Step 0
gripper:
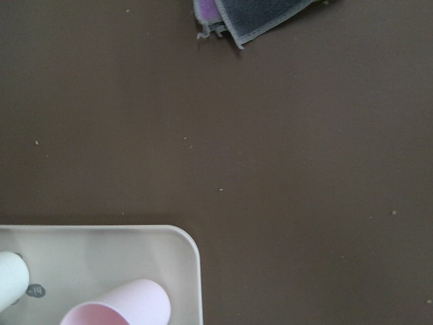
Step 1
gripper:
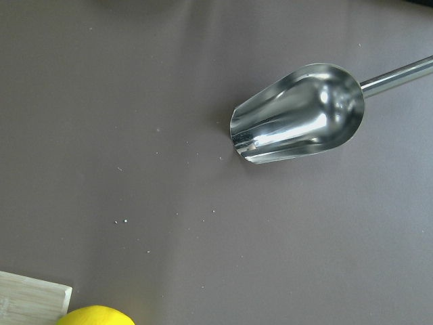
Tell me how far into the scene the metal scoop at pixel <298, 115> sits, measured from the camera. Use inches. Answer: 13.9
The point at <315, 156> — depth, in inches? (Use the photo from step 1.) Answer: 14.9
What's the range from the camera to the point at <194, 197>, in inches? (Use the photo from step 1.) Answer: 14.5
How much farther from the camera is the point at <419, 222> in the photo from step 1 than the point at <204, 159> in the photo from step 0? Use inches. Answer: 2.9
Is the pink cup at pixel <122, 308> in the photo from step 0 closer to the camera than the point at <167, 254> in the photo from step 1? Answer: yep
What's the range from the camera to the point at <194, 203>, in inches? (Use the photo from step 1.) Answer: 14.5
